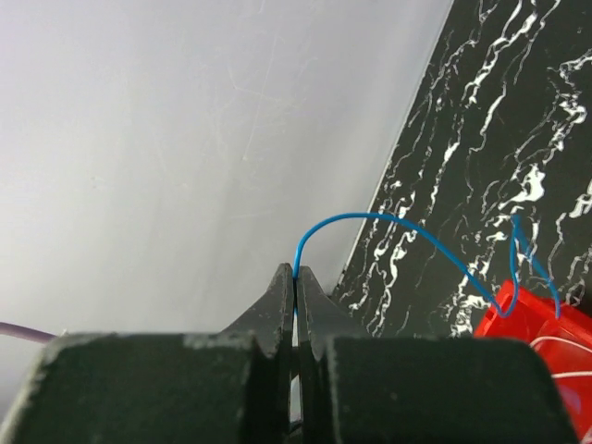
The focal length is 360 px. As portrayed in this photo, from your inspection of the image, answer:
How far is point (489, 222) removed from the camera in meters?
0.41

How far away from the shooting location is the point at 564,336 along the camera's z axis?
32.6 centimetres

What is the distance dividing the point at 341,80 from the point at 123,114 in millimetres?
324

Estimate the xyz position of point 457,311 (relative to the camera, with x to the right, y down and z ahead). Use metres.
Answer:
(0.189, 0.102, 0.431)

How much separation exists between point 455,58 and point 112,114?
472 millimetres

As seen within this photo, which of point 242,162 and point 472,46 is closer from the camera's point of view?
point 472,46

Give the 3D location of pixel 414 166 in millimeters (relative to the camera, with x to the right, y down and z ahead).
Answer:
(170, -87, 533)

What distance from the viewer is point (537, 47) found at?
15.59 inches

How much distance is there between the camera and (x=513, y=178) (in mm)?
396

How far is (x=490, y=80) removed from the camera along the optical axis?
0.44 m

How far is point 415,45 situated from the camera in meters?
0.57

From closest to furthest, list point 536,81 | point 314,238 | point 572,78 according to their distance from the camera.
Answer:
point 572,78 < point 536,81 < point 314,238

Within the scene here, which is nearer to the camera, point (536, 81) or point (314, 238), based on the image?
point (536, 81)

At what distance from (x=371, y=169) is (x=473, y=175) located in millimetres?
204

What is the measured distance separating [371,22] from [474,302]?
429mm

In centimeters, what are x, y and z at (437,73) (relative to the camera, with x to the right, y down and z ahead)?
(20.0, -22.2, 52.4)

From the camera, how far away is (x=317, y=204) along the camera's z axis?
0.65m

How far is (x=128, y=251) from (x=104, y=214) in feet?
0.23

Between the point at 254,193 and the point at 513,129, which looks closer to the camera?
the point at 513,129

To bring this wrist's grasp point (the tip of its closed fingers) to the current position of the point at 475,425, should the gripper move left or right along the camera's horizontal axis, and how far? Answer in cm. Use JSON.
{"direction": "right", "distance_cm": 1.6}

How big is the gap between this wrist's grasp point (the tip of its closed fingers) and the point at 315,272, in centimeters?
56.1

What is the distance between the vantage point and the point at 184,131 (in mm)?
517

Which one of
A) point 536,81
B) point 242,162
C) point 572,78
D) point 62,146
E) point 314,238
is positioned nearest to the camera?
point 572,78

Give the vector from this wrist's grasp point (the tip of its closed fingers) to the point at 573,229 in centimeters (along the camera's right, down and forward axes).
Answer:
(25.9, -1.6, 18.7)

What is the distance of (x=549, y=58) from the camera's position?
0.38 metres

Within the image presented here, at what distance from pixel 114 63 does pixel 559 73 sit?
1.683ft

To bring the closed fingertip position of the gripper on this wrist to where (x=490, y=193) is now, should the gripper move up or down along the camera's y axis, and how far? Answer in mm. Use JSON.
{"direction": "up", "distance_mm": 57}
